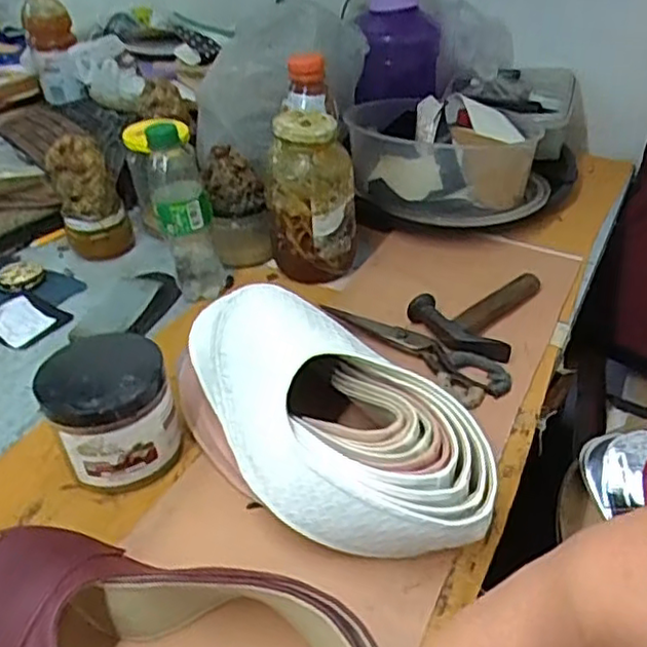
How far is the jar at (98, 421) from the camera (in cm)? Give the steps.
Endpoints: (83, 337), (127, 489)
Real size ~ 12.6 cm
Size in the image = sqrt((127 - 83)**2 + (489 - 337)**2) = 158 px
Focal length ~ 690 px
Distance from the camera = focal length * real size / size in the image = 690 * 12.6 / 158 = 55.0 cm
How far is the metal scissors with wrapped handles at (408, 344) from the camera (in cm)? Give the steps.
Endpoints: (321, 308), (511, 381)
Real size ~ 20.2 cm
Size in the image = sqrt((511 - 321)**2 + (381 - 308)**2) = 204 px
Distance from the camera = focal length * real size / size in the image = 690 * 20.2 / 204 = 68.3 cm
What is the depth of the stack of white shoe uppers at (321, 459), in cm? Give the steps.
Endpoints: (187, 340), (487, 533)
Real size ~ 28.0 cm
Size in the image = sqrt((487 - 187)**2 + (533 - 340)**2) = 357 px
Distance from the camera = focal length * real size / size in the image = 690 * 28.0 / 357 = 54.1 cm
